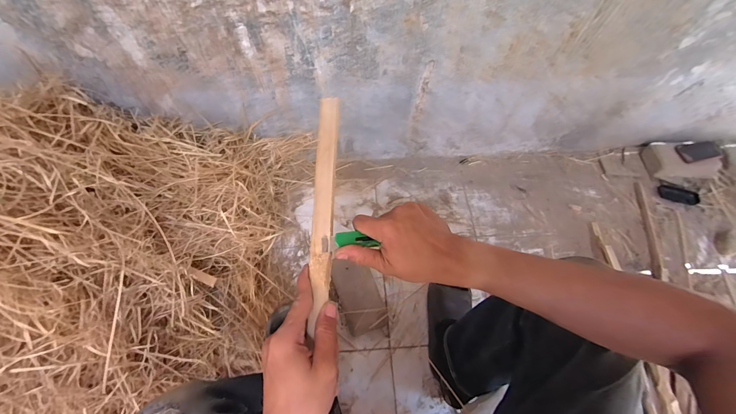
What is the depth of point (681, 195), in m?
0.996
